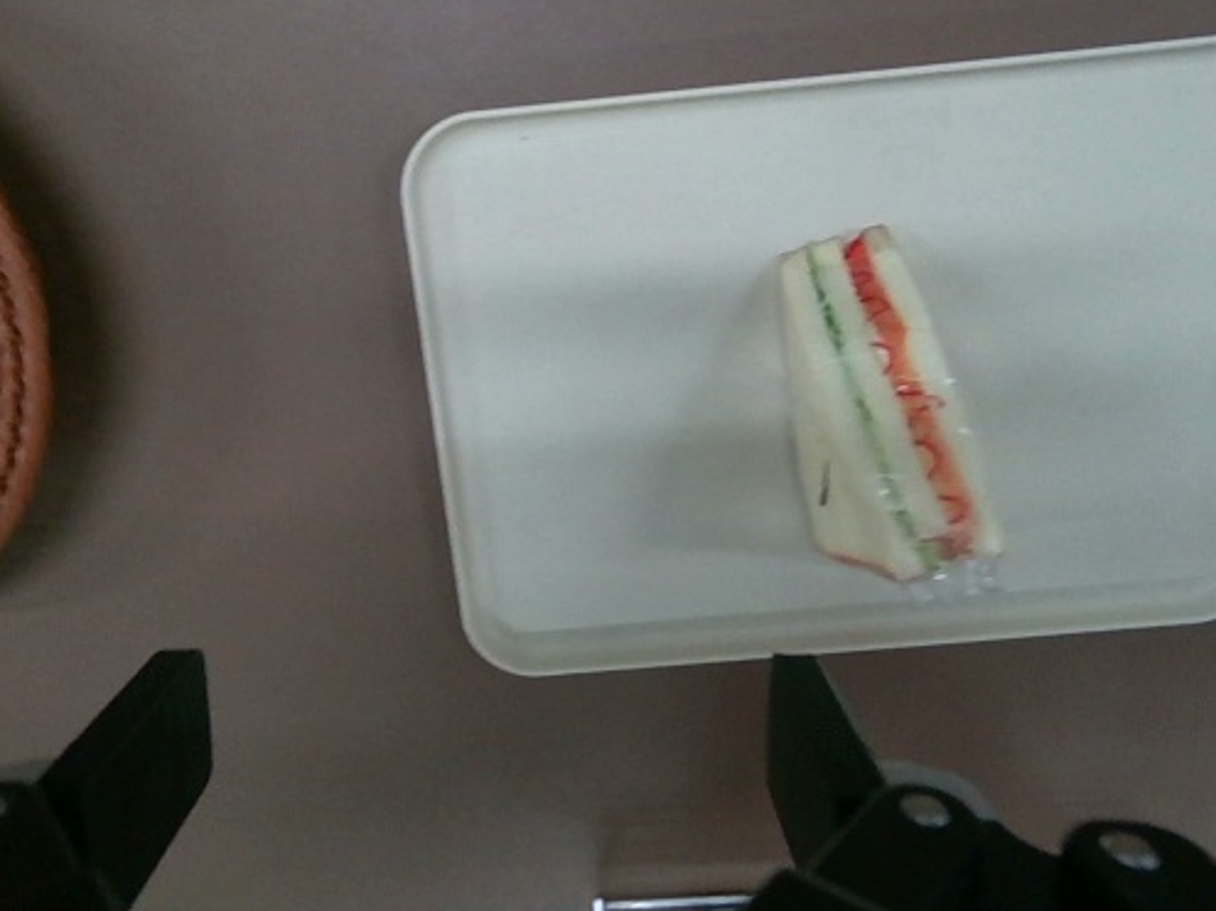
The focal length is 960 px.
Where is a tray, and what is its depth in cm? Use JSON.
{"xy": [512, 593], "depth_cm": 46.1}
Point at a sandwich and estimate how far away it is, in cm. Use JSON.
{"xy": [885, 401], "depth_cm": 36.5}
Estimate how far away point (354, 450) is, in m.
0.445
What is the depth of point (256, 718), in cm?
48.4
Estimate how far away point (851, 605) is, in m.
0.458
